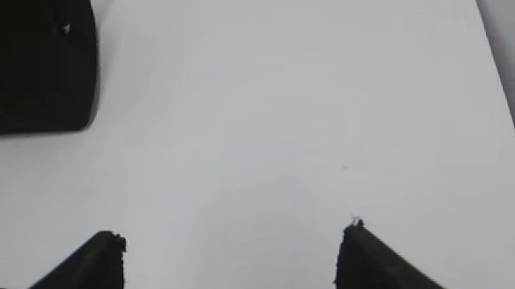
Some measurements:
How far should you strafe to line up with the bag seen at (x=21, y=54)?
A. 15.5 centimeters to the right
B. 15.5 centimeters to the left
B. 15.5 centimeters to the left
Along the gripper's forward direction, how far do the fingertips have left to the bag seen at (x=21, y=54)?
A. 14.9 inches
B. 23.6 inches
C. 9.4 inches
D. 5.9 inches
C. 9.4 inches
